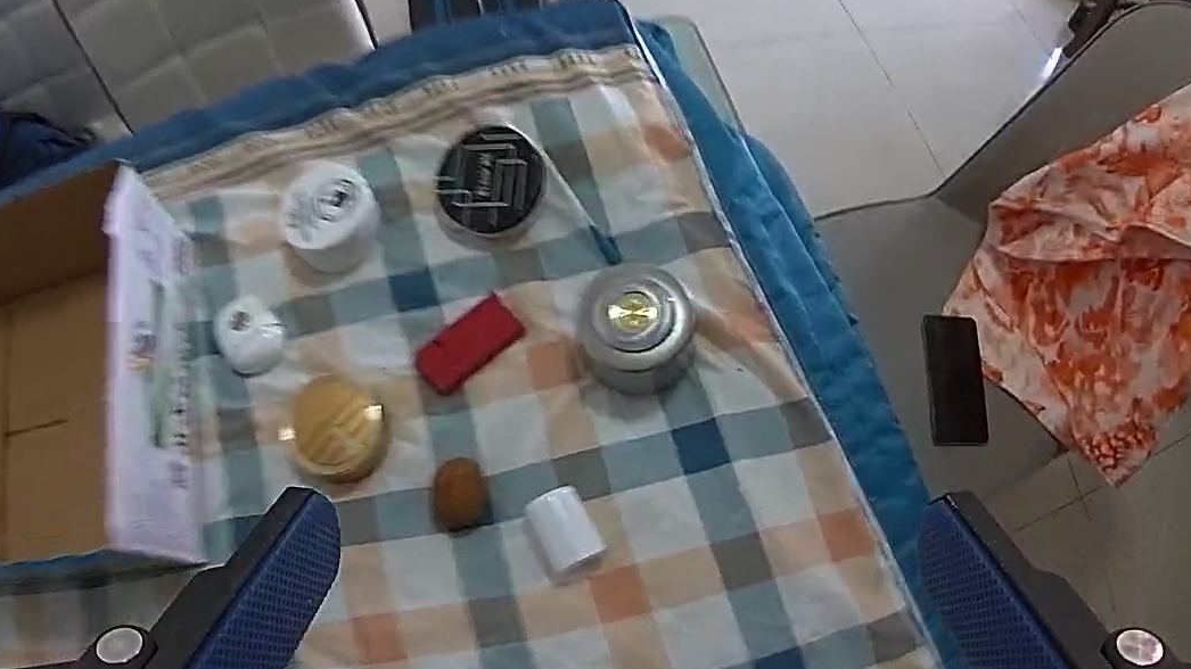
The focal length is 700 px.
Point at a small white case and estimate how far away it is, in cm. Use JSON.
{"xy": [252, 332], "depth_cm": 40.9}
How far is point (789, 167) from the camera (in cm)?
137.6
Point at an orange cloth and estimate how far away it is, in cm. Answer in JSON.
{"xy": [1157, 228], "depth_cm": 52.4}
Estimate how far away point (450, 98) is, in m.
0.480
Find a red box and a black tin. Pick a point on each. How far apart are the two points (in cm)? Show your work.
Red box: at (470, 355), depth ≈ 41.8 cm
Black tin: at (491, 182), depth ≈ 44.3 cm
Offset in the image plane ≈ 10.9 cm
Depth offset = 44.3 − 41.8 = 2.5 cm
Total distance = √(offset in the image plane² + depth offset²) = √(10.9² + 2.5²) = 11.2 cm
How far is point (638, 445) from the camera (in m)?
0.401
